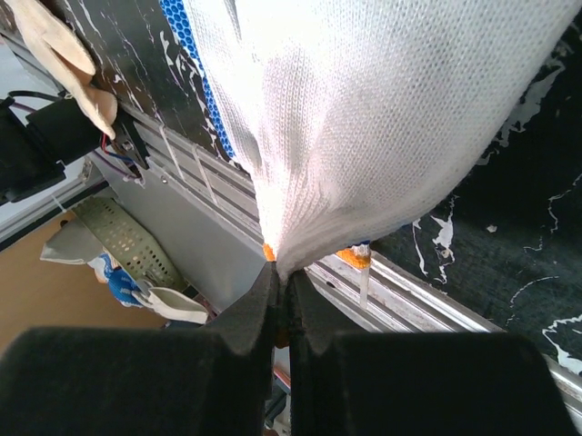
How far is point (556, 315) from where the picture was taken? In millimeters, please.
127
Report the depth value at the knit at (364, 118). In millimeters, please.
106
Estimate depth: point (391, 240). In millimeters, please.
170
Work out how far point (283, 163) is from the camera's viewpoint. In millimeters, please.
134
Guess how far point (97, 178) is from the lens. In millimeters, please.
736
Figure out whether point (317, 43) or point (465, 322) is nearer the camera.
point (317, 43)
